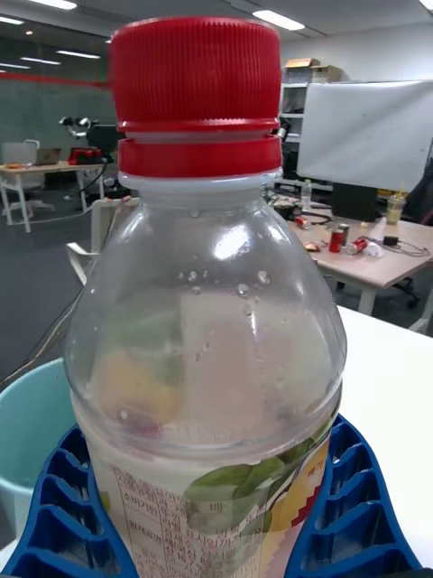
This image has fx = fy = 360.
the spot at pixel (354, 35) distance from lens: 604.1 cm
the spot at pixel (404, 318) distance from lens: 264.7 cm
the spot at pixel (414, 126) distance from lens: 516.2 cm
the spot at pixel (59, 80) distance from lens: 635.9 cm
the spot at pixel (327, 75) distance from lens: 620.3 cm
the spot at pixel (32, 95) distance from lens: 607.0 cm
